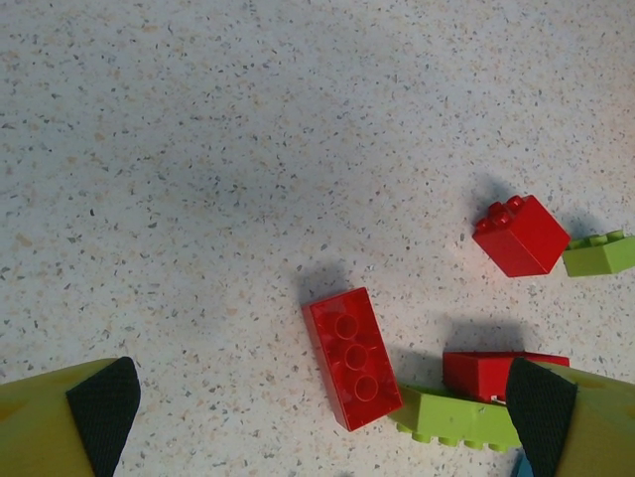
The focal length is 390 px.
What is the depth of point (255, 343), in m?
0.20
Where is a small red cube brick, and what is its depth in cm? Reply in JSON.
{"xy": [521, 236], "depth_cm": 22.6}
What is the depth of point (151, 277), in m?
0.19
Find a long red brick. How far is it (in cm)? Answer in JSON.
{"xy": [354, 356], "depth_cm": 19.6}
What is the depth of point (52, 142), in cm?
18.8
